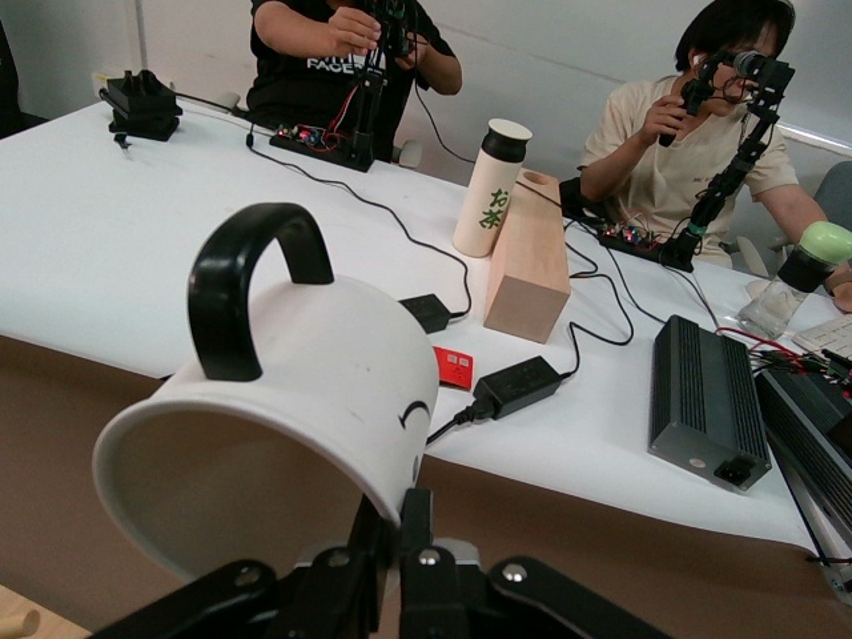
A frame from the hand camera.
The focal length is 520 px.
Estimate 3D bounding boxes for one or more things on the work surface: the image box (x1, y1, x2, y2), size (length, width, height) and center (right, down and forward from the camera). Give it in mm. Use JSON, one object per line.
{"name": "black power adapter", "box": [473, 355, 562, 419], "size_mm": [109, 48, 25], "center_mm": [111, 84, 622]}

